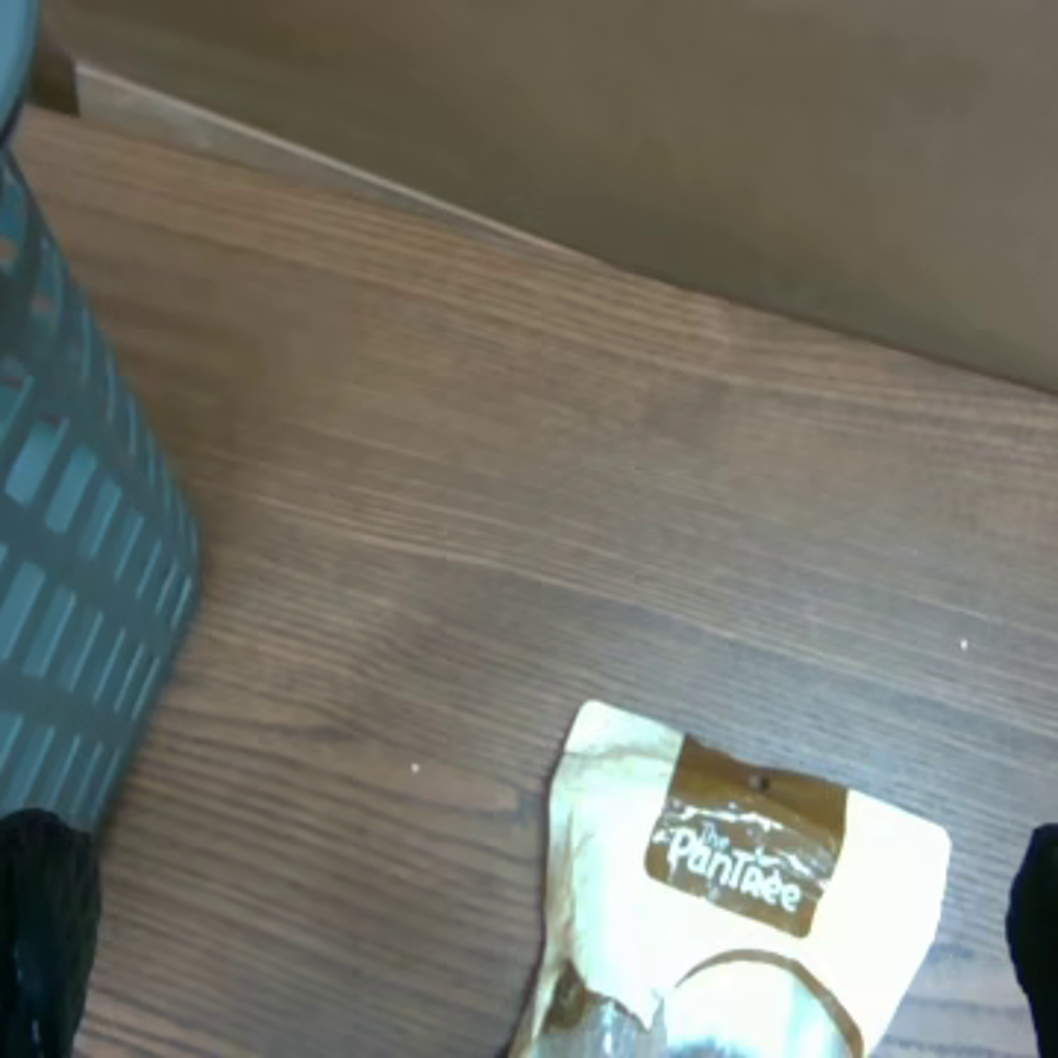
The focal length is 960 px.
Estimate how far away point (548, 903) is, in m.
0.365
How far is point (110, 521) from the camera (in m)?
0.288
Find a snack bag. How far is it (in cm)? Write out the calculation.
Pixel: (747, 883)
Edge pixels: (547, 878), (933, 936)
Size in the image = √((933 - 547)² + (936 - 878)²) = 390 px
Real size ≈ 14.9 cm
Distance = focal length · real size / size in the image = 960 · 14.9 / 390 = 36.7 cm
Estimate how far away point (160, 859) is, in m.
0.377
